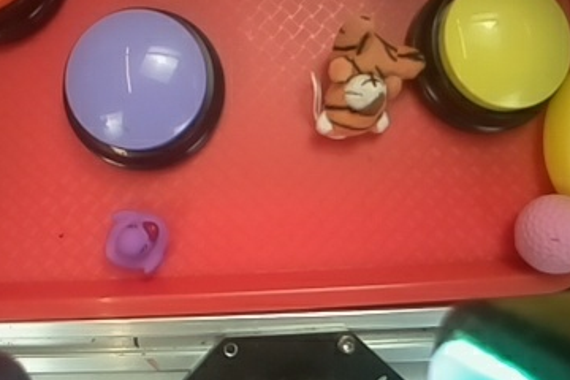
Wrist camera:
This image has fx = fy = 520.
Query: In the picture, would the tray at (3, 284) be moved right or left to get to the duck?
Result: right
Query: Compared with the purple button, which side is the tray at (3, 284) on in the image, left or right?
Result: left
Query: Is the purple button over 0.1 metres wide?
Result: No.
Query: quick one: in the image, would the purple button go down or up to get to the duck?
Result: down
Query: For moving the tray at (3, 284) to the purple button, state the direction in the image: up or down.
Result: up
